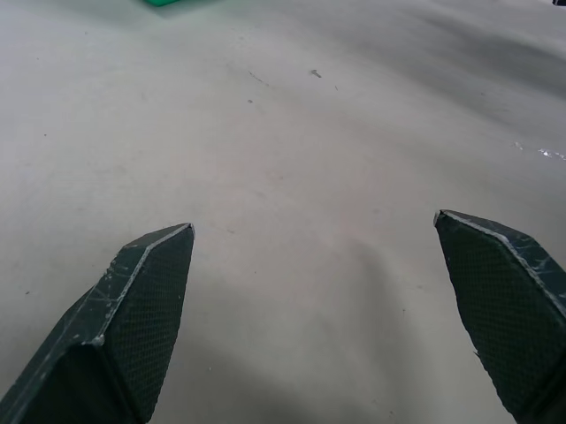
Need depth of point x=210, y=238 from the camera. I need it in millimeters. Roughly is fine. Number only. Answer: 125
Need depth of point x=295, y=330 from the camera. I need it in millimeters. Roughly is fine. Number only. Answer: 109
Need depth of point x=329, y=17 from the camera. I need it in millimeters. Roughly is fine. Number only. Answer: 260
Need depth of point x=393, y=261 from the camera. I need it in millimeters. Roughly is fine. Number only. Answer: 129
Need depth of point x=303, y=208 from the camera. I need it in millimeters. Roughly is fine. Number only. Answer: 140
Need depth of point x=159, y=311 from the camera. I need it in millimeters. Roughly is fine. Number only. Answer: 74
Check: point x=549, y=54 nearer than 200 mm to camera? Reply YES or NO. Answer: NO.
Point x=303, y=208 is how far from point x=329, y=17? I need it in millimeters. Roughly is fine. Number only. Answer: 191
